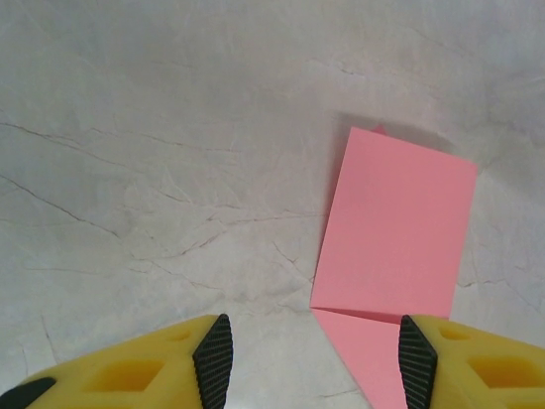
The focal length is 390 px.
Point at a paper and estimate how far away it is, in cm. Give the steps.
Pixel: (388, 265)
Edges: (360, 387), (417, 146)
Size in pixels = sqrt((417 - 360)^2 + (387 - 146)^2) = 248 px
Physical size: about 14.7 cm
Distance = focal length * physical size / size in pixels = 390 * 14.7 / 248 = 23.1 cm
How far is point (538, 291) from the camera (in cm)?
33.4
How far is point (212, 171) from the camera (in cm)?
17.7
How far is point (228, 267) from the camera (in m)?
0.18
